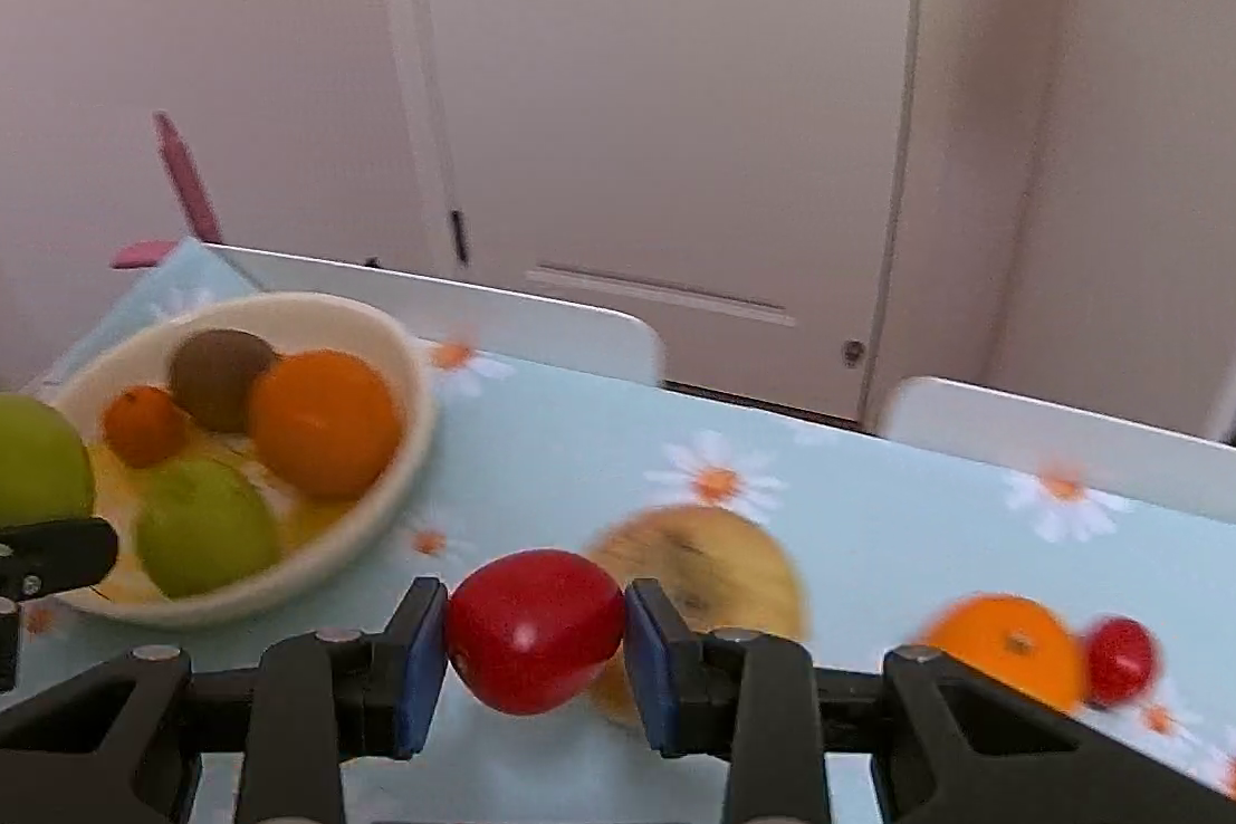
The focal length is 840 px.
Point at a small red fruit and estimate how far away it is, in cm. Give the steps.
Location: (533, 623)
Edge pixels: (469, 689), (595, 563)
Size in pixels = √((595 − 469)² + (689 − 563)²) = 178 px
Real size ≈ 2.9 cm
Distance from the camera = focal length × real size / size in pixels = 840 × 2.9 / 178 = 13.7 cm
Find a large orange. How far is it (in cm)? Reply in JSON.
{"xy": [1011, 639], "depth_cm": 21.0}
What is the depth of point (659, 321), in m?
1.46
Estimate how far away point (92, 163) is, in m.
0.84
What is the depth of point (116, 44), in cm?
81.8
